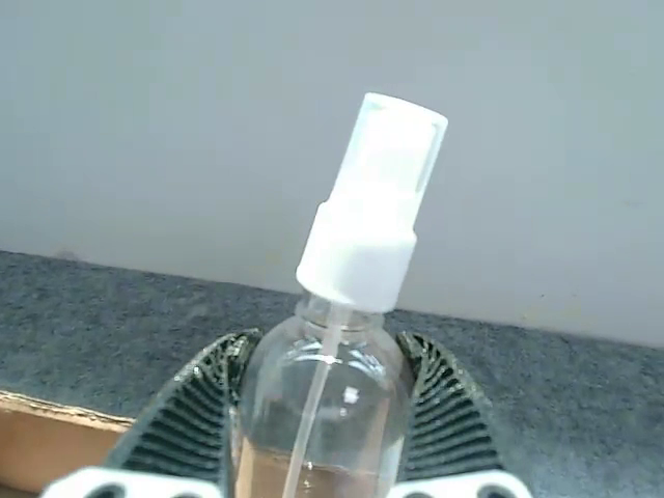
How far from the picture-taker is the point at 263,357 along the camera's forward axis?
0.111 meters

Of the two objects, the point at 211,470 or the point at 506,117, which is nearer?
the point at 211,470

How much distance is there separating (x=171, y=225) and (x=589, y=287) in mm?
240

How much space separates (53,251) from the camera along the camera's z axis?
0.942 ft

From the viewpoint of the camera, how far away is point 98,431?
5.87 inches

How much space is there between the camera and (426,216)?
253mm

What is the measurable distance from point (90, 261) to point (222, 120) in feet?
0.421

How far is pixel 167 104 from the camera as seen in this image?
9.35 inches

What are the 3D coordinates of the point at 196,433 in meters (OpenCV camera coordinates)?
(-0.027, 0.034, 0.088)

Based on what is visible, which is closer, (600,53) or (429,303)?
(600,53)

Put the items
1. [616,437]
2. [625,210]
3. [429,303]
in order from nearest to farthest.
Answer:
1. [616,437]
2. [625,210]
3. [429,303]

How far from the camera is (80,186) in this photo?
0.867 feet

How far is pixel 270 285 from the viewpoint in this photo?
0.928ft

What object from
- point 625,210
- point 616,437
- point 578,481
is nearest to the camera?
point 578,481

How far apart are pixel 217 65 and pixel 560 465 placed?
0.237m

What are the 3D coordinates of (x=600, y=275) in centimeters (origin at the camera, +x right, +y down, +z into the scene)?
(14.2, 1.4, 26.0)

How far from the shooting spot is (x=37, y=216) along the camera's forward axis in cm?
27.6

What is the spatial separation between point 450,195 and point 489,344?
0.282ft

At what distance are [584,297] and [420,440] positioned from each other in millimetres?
216

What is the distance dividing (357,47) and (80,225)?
189mm

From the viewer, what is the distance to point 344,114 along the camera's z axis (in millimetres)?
232

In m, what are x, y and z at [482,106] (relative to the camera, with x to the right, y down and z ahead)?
(0.066, -0.068, 0.223)

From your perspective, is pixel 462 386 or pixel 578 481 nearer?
pixel 462 386
